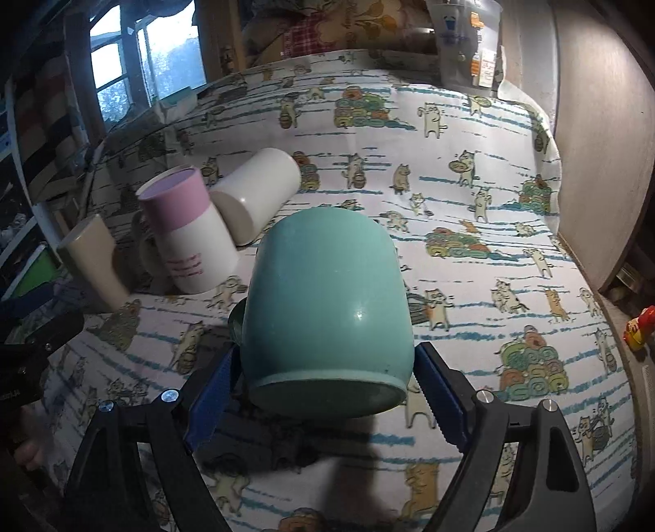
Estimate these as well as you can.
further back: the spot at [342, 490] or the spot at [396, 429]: The spot at [396, 429].
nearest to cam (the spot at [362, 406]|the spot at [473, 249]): The spot at [362, 406].
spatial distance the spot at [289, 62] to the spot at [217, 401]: 53.8 centimetres.
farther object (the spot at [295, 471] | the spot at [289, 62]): The spot at [289, 62].
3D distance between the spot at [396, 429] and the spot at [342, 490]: 5.0 centimetres.
